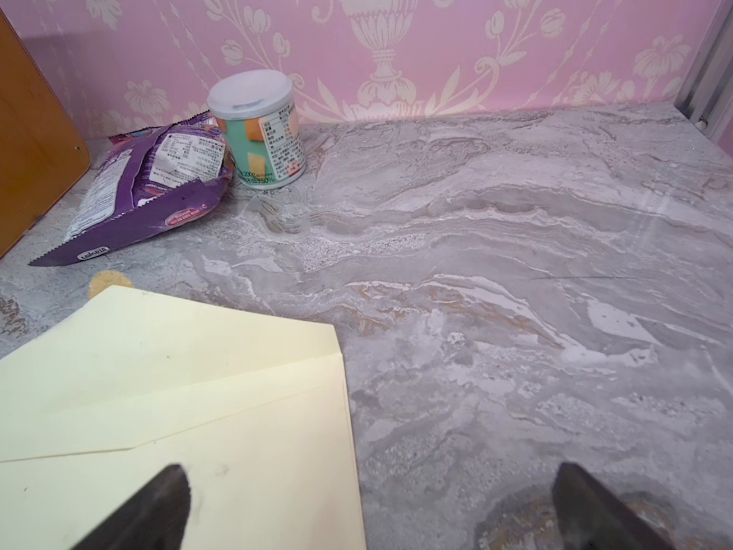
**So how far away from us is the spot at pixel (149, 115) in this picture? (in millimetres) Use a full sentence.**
The distance from the camera to the spot at pixel (149, 115) is 450 millimetres.

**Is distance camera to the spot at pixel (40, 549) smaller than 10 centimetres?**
no

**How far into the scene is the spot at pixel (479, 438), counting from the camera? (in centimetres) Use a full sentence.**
The spot at pixel (479, 438) has a depth from the camera of 17.8 centimetres.

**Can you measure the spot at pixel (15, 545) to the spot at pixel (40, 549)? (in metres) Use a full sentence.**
In the real scene, the spot at pixel (15, 545) and the spot at pixel (40, 549) are separated by 0.012 metres, point to point.

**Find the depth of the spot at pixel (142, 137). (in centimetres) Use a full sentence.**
The distance between the lens and the spot at pixel (142, 137) is 34.0 centimetres.

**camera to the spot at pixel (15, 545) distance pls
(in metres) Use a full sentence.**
The spot at pixel (15, 545) is at a depth of 0.167 metres.

